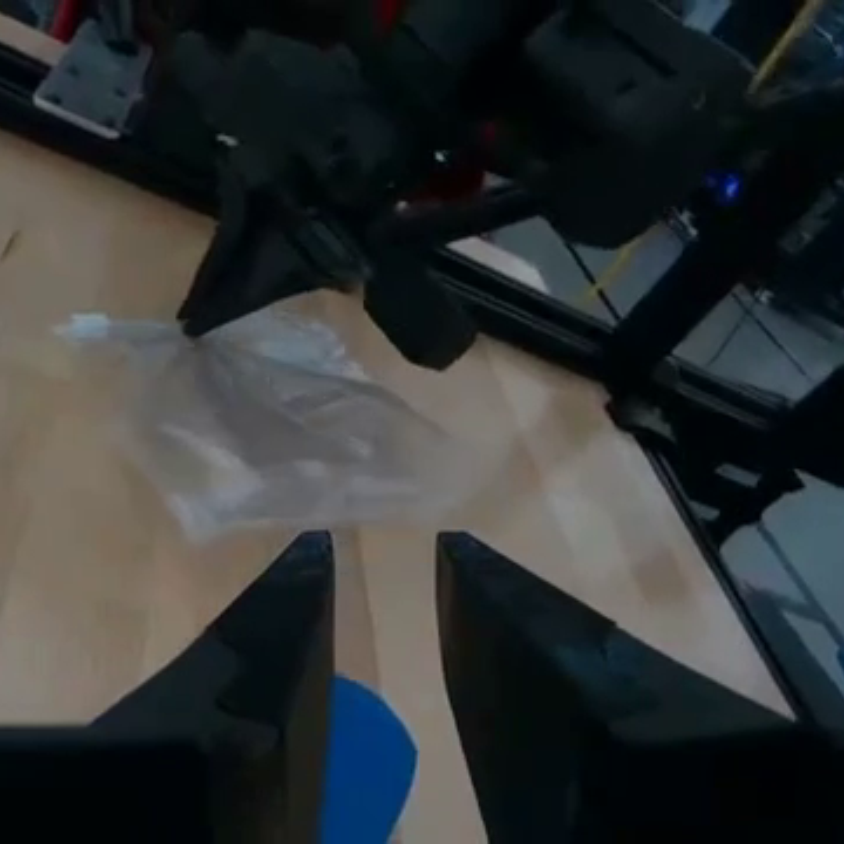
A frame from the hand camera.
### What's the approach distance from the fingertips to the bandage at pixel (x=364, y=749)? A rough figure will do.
I'd say 0.08 meters.

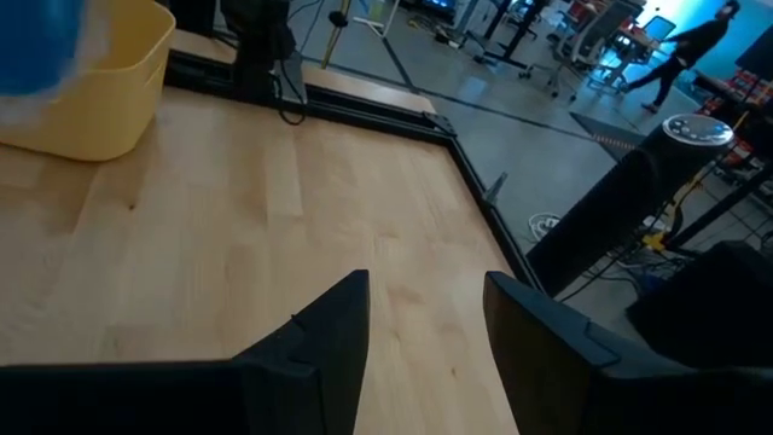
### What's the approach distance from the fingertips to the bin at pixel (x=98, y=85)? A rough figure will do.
I'd say 0.26 meters.

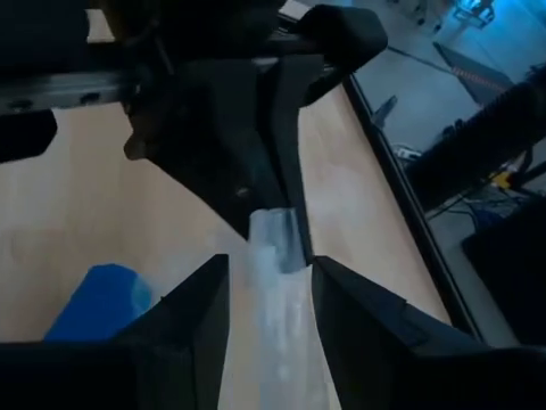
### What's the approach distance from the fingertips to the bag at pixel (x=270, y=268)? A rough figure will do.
I'd say 0.02 meters.

